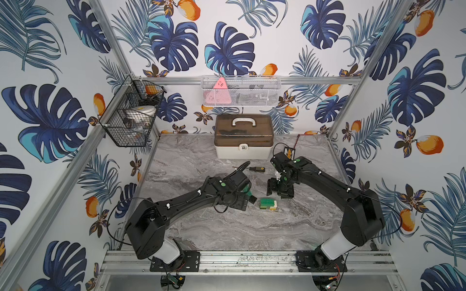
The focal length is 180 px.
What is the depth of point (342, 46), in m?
0.835
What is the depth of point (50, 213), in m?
0.501
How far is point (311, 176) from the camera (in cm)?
56.8
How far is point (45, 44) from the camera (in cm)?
53.0
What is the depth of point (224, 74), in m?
0.941
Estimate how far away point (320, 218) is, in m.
0.882
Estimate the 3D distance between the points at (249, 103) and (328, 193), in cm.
58.2
